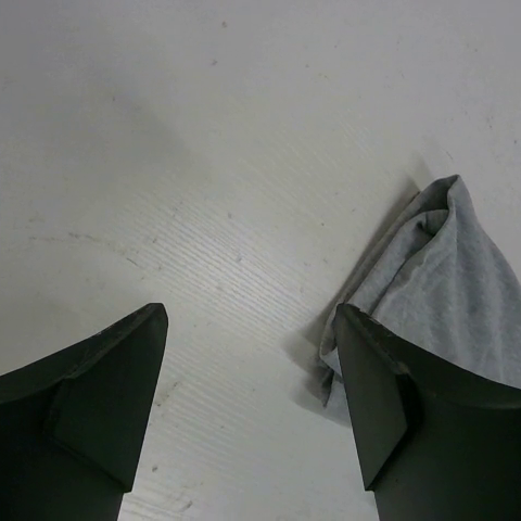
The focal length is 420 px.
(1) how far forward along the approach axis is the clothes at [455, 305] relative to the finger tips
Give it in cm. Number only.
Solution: 9.8
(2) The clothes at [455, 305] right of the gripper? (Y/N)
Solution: Y
